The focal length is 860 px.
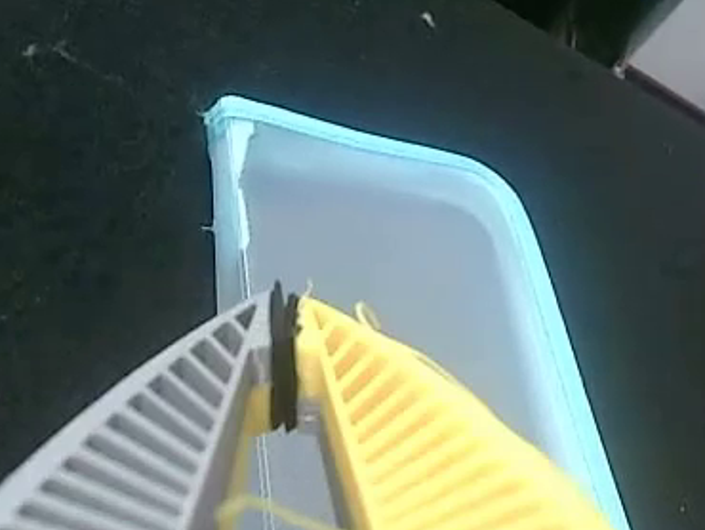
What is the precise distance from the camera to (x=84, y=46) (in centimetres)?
34.2

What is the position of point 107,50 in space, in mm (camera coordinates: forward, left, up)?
(345, 98, 86)

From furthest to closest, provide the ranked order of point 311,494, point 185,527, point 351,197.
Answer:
1. point 351,197
2. point 311,494
3. point 185,527

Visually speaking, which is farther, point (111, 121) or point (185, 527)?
point (111, 121)

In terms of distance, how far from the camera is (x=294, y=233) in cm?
31.8

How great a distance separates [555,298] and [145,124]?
0.182 m

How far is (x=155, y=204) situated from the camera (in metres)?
0.309

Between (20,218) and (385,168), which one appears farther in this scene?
(385,168)

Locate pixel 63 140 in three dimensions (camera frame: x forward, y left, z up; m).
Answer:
(0.310, 0.103, 0.045)

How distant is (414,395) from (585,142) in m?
0.358

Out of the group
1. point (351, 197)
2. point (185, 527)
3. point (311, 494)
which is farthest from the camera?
point (351, 197)

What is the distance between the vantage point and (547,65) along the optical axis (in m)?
0.476

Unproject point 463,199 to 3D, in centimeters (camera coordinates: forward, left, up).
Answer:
(38.2, -4.9, 2.9)

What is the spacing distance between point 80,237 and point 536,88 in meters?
0.266

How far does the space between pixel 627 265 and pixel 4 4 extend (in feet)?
0.942

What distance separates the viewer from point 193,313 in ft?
0.946

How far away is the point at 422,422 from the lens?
0.109 meters

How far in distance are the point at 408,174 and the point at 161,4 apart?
0.132 meters

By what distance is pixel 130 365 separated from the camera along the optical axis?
268mm

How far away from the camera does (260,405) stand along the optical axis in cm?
11.9

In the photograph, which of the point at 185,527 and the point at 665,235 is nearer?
the point at 185,527

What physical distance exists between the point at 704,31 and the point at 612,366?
1.575m

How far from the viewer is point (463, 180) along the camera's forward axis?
15.19 inches
